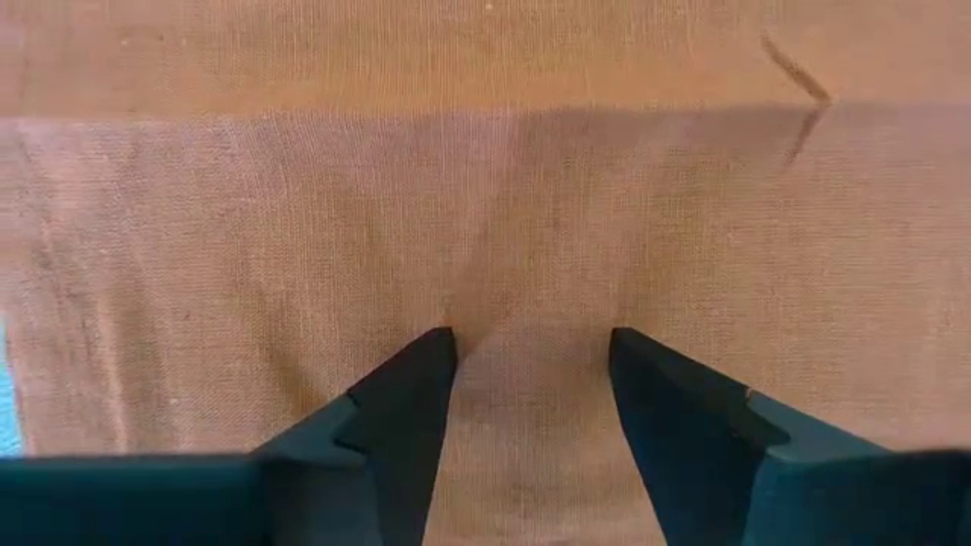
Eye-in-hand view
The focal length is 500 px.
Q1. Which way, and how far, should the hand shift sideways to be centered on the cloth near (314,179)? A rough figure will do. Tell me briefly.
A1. Maybe 48 mm to the left.

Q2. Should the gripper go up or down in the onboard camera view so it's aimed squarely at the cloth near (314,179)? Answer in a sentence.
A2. It has to go up to point at the cloth near (314,179).

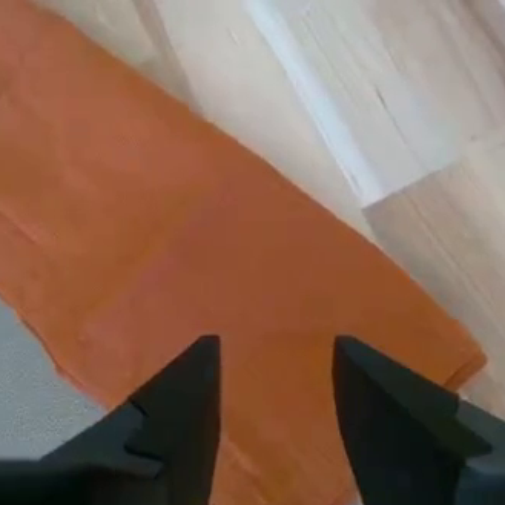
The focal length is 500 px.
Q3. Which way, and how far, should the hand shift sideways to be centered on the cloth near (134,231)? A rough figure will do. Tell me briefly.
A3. Maybe 52 mm to the left.

